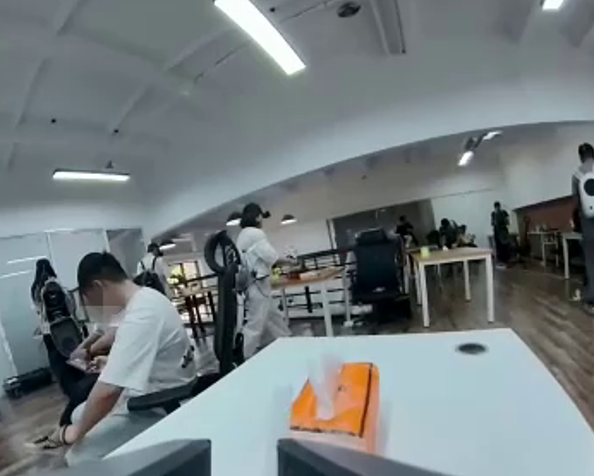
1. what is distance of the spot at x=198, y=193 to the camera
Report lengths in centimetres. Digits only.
445.9
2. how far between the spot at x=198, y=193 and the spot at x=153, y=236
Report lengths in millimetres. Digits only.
1455
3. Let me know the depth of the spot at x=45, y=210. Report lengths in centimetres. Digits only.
317.0
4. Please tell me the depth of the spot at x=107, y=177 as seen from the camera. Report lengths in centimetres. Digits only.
324.4
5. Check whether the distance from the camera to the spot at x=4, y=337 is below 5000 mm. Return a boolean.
true
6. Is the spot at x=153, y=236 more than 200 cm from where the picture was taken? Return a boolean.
true
